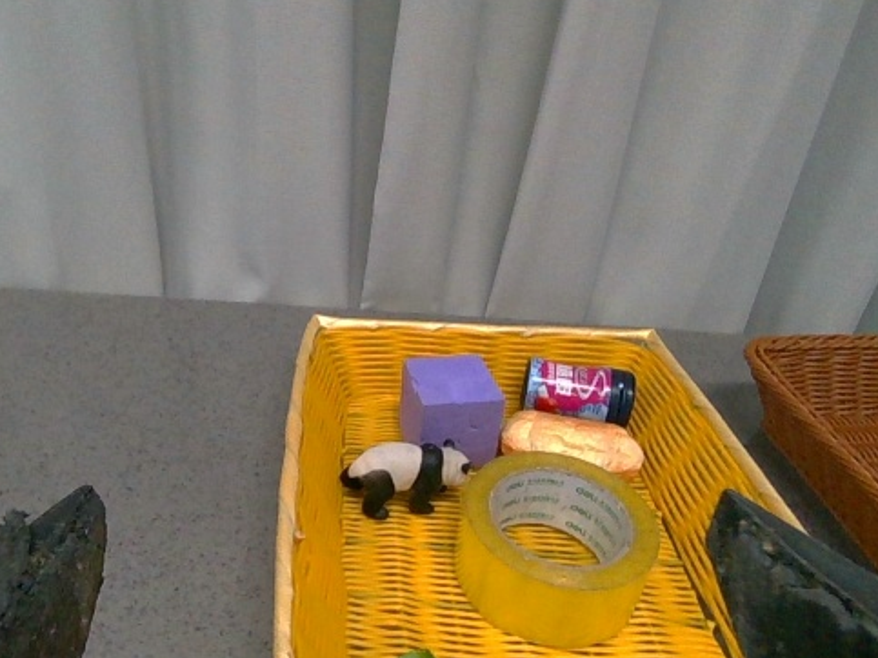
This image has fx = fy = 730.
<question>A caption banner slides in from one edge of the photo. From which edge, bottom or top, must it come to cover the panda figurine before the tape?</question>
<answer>top</answer>
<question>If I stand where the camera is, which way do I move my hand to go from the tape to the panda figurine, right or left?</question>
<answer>left</answer>
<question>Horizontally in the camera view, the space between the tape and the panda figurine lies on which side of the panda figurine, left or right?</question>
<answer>right</answer>
